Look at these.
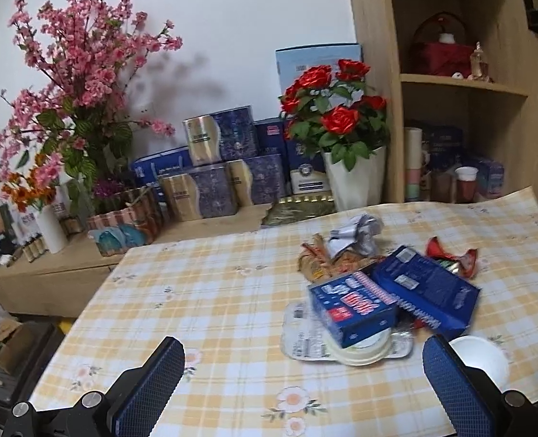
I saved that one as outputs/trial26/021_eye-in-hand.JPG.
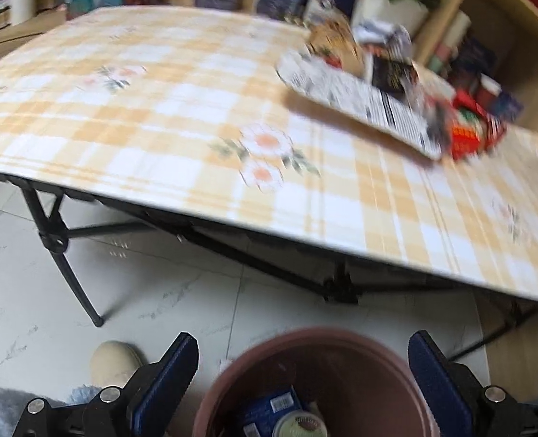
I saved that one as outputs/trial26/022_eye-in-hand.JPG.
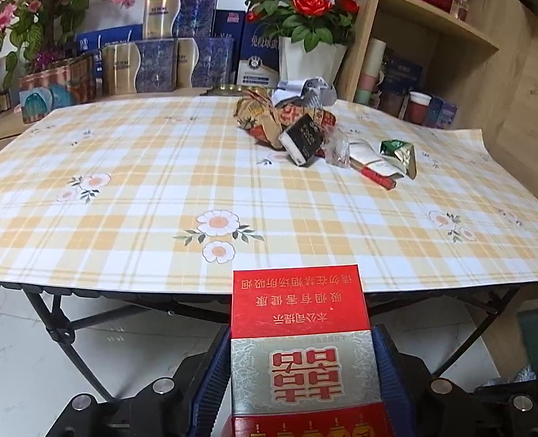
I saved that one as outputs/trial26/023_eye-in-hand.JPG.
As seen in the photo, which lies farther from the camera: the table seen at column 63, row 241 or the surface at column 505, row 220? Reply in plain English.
Of the table seen at column 63, row 241 and the surface at column 505, row 220, the one farther from the camera is the surface at column 505, row 220.

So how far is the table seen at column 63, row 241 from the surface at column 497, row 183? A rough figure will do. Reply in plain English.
distance from the table seen at column 63, row 241 to the surface at column 497, row 183 is roughly 0.74 m

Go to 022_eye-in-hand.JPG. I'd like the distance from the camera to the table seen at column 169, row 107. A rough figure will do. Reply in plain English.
The table seen at column 169, row 107 lies at roughly 0.21 m from the camera.

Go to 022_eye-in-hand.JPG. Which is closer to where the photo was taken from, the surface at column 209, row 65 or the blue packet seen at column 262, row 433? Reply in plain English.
Between the surface at column 209, row 65 and the blue packet seen at column 262, row 433, the one more in the foreground is the surface at column 209, row 65.

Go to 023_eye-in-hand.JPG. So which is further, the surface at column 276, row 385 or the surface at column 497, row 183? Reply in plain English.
Looking at the surface at column 276, row 385 and the surface at column 497, row 183, the one further back is the surface at column 497, row 183.

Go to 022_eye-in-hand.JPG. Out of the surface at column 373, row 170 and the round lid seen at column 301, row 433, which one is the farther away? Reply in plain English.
In terms of distance to the camera, between the surface at column 373, row 170 and the round lid seen at column 301, row 433 the larger belongs to the round lid seen at column 301, row 433.

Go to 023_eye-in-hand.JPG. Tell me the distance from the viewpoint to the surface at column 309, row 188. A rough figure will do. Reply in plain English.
The depth of the surface at column 309, row 188 is 0.34 m.

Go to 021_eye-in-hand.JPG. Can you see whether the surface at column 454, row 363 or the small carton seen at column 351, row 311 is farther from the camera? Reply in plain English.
Of the surface at column 454, row 363 and the small carton seen at column 351, row 311, the one farther from the camera is the small carton seen at column 351, row 311.

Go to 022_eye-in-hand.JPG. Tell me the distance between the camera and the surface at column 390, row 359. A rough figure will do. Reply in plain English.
From where the picture was taken, the surface at column 390, row 359 is about 0.28 m away.

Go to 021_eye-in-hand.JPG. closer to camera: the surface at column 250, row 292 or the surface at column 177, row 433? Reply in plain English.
Of the surface at column 250, row 292 and the surface at column 177, row 433, the shallower in depth is the surface at column 177, row 433.

